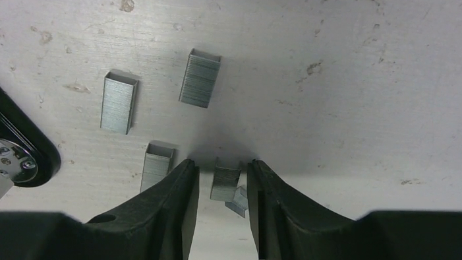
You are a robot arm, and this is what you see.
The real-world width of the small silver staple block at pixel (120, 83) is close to 0.5 inches.
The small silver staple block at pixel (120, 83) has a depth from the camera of 4.7 inches.
